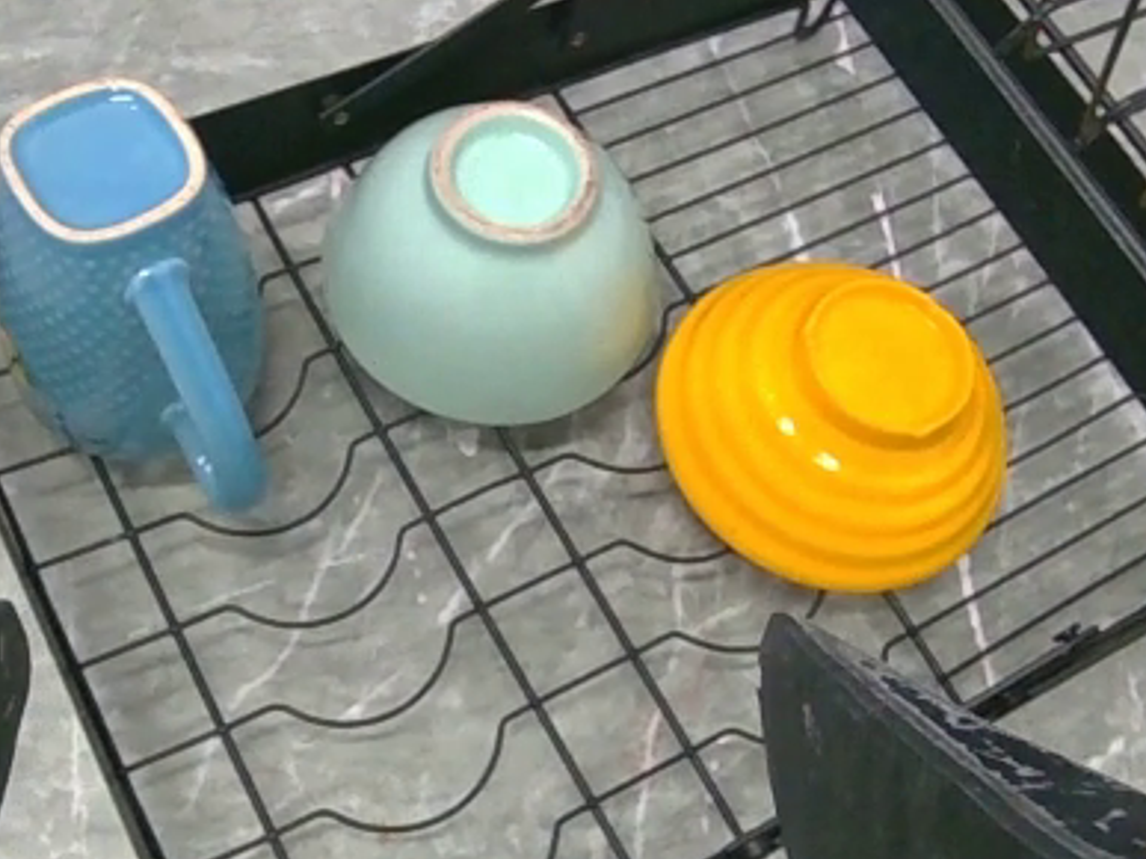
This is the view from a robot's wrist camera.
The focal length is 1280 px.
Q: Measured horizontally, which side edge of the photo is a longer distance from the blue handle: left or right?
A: right
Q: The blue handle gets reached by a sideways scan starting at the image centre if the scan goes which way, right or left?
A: left
